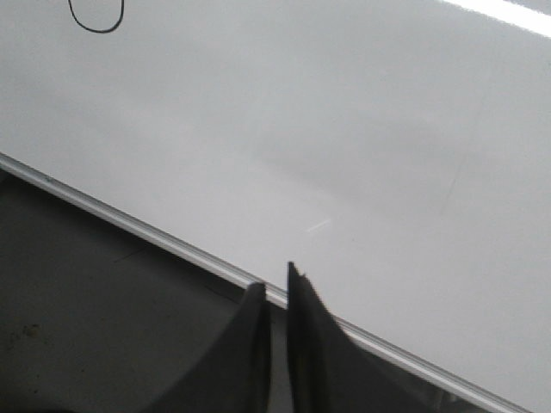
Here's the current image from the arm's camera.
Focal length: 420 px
Input: Depth reading at the surface at column 58, row 246?
Output: 1150 millimeters
Input: what is distance of the surface at column 545, row 391 to the camera
Output: 340 millimeters
Input: Please tell me the depth of the surface at column 34, row 119 as seen from the camera.
Output: 427 millimeters
Input: i need the depth for the surface at column 183, row 206
Output: 402 millimeters
Input: How far back from the lens is the surface at column 58, row 64?
Output: 393 millimeters
